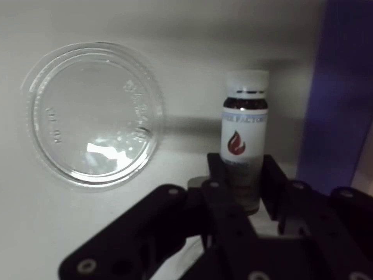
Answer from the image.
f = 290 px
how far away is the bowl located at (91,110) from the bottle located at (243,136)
Around 148 millimeters.
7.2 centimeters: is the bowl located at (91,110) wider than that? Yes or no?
yes
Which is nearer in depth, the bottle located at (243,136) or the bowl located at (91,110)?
The bottle is closest.
